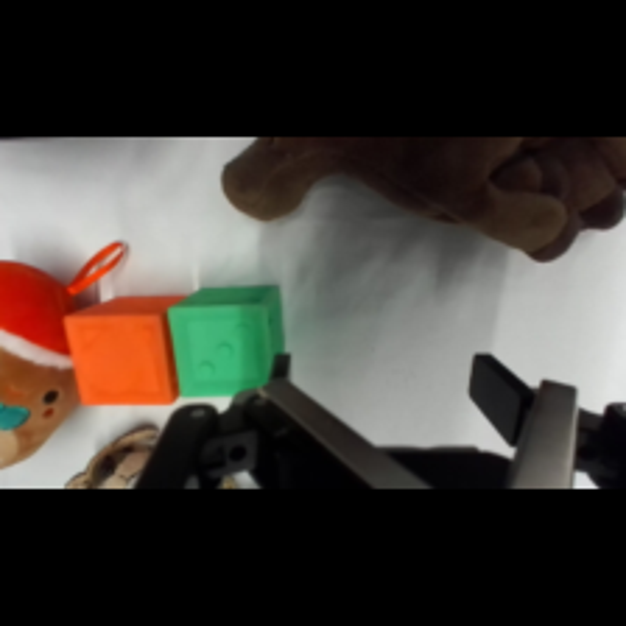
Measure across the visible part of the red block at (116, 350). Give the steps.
Real span ≈ 5.5 cm
Edges: (71, 350), (171, 350)
Span in the image = 171 − 71 = 100 px
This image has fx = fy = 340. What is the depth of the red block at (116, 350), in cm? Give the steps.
Distance = focal length × real span ÷ span in the image = 340 × 5.5 ÷ 100 = 18.7 cm
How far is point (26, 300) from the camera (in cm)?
18.5
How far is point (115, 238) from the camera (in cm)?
21.9
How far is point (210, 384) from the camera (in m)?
0.192
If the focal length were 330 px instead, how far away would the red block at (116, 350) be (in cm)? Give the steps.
Distance = focal length × real span ÷ span in the image = 330 × 5.5 ÷ 100 = 18.1 cm
